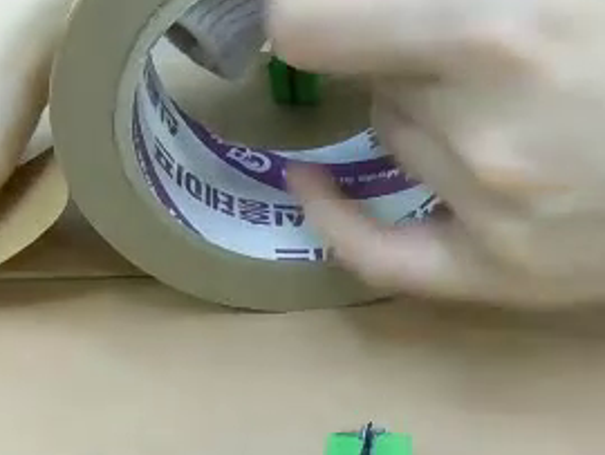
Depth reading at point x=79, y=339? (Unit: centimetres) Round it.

20

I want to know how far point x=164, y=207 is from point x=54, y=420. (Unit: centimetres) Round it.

6

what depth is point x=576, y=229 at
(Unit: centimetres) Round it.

16

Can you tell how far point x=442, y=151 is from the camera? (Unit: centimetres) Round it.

17

